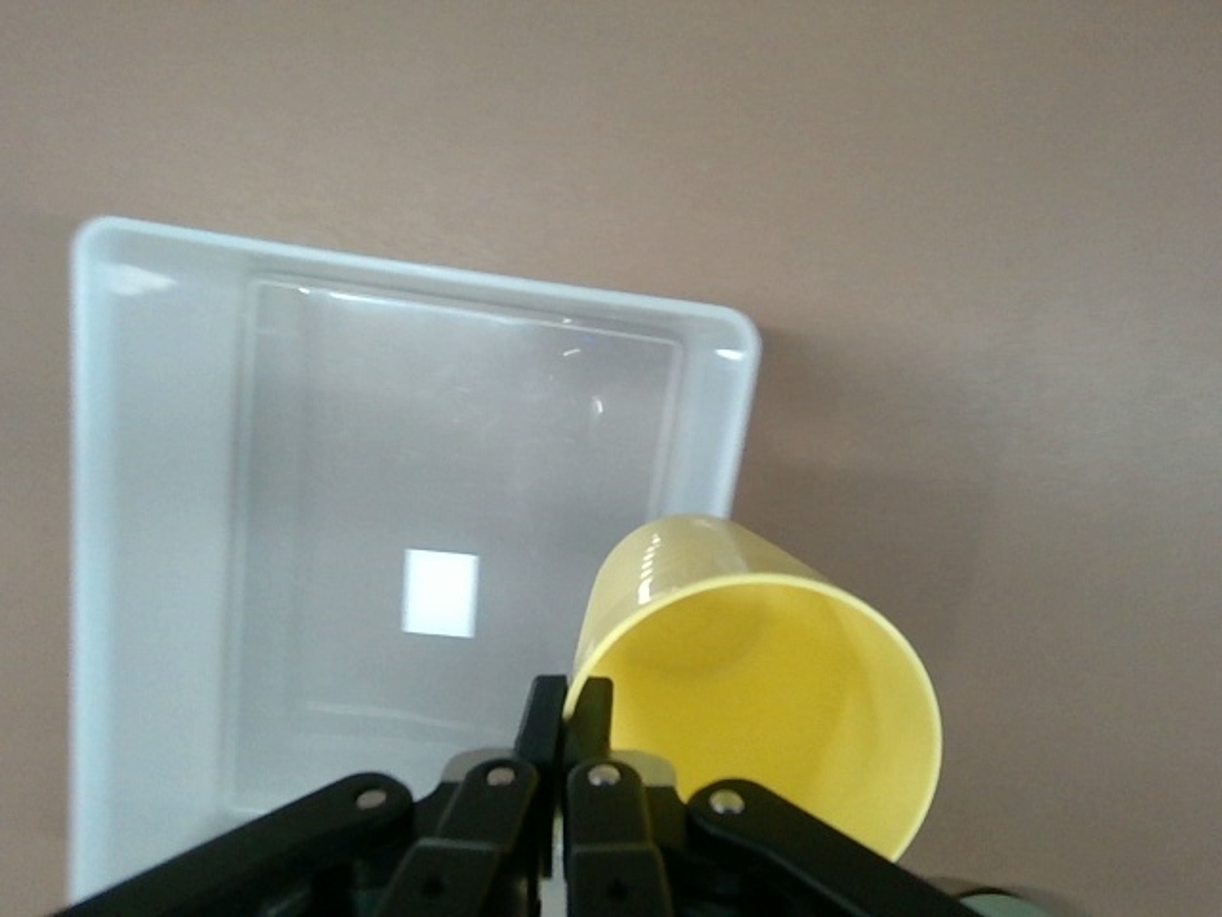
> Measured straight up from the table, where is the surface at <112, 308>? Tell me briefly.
Its height is 3.4 inches.
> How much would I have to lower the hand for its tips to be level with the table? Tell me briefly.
I'd estimate 8.6 inches.
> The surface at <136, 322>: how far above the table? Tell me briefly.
Its height is 2.8 inches.
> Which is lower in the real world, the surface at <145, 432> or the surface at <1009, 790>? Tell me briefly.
The surface at <1009, 790> is lower.
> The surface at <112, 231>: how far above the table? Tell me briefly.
Its height is 4.0 inches.
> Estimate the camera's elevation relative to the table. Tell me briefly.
It's 14.5 inches up.
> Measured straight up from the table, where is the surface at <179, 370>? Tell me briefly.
Its height is 1.4 inches.
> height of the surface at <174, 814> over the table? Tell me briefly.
Its height is 1.3 inches.
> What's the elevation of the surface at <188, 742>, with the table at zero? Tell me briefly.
It's 0.8 inches up.
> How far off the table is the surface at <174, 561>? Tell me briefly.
Its height is 1.4 inches.
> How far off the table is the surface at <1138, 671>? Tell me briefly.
Its height is 0.0 inches.
